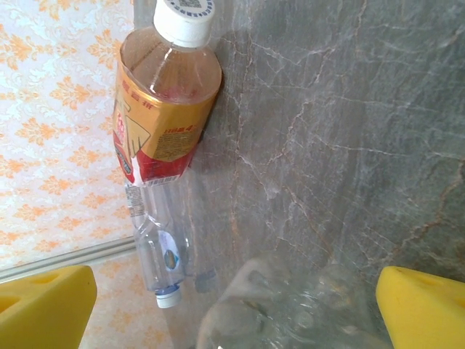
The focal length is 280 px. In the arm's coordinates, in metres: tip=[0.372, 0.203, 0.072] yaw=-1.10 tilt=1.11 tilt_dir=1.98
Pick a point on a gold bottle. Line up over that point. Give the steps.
Gold bottle: at (163, 109)
Going straight down, the gripper lands at: (356, 234)
Error right in the picture: about -0.109 m
Error up in the picture: about 0.037 m
Picture right, in the arm's axes = (cos(yaw), sin(yaw)) = (cos(-1.10), sin(-1.10)) = (0.454, -0.891)
Picture up, in the arm's axes = (-sin(yaw), cos(yaw)) = (0.891, 0.454)
Move = error right * picture right + error up * picture up = -0.109 * (0.454, -0.891) + 0.037 * (0.891, 0.454) = (-0.017, 0.114) m
Target = tip + move = (0.372, 0.203) + (-0.017, 0.114) = (0.355, 0.317) m
Distance to move = sqrt((-0.017)^2 + 0.114^2) = 0.115 m
Lined up to begin with (within 0.02 m)? 0.115 >= 0.02, so no
